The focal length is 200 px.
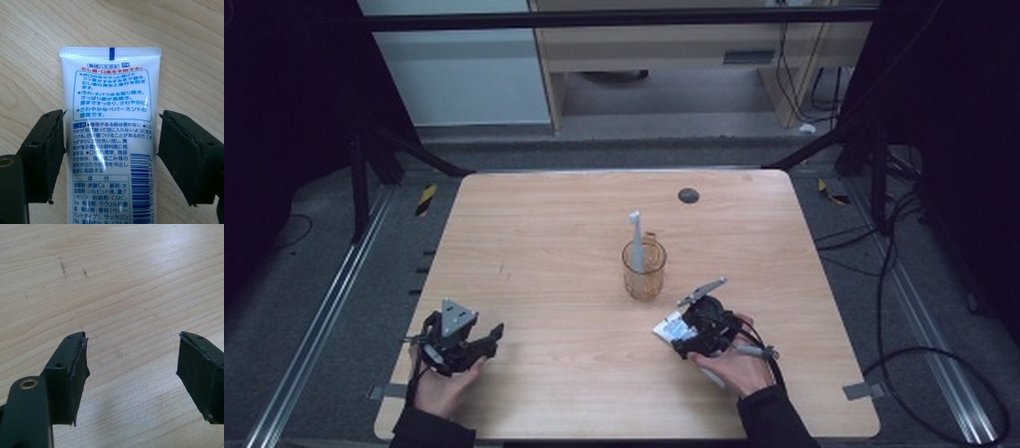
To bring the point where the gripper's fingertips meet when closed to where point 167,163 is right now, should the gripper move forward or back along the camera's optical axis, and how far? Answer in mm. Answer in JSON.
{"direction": "back", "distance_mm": 20}

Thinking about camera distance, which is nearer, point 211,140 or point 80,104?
point 211,140

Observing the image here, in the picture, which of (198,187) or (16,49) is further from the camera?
(16,49)

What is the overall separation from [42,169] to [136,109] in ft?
0.182

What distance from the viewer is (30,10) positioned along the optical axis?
13.6cm

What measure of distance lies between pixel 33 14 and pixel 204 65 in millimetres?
119

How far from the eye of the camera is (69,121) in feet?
0.293

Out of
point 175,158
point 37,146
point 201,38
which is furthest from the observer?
point 201,38

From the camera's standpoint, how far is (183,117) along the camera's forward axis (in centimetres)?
9.0

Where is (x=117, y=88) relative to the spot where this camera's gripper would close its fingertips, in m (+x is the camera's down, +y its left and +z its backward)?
(-0.019, -0.003, 0.002)

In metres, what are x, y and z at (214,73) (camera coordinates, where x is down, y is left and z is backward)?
(-0.024, -0.064, -0.133)

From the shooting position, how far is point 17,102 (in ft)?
0.410

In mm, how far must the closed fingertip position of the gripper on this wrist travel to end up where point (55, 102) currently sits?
39

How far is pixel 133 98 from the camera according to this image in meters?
0.106

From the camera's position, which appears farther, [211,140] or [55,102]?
[55,102]

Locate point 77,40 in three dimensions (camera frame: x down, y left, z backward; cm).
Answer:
(-4.8, 2.4, -13.3)

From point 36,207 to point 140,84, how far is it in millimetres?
92

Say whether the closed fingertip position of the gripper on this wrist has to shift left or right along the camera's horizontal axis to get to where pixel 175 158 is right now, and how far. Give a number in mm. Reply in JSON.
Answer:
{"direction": "right", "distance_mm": 27}

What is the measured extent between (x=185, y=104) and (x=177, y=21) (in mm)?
57

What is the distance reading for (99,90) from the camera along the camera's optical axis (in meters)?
0.110

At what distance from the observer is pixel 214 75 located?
13.2 cm

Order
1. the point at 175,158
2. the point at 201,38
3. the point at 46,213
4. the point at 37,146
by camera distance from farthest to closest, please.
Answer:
the point at 201,38, the point at 46,213, the point at 175,158, the point at 37,146

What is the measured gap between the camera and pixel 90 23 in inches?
5.34

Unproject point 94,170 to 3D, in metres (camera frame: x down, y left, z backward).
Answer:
(0.027, 0.008, -0.092)

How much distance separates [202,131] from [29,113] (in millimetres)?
97

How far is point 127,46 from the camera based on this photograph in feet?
0.439

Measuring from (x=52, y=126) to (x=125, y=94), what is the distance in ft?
0.147
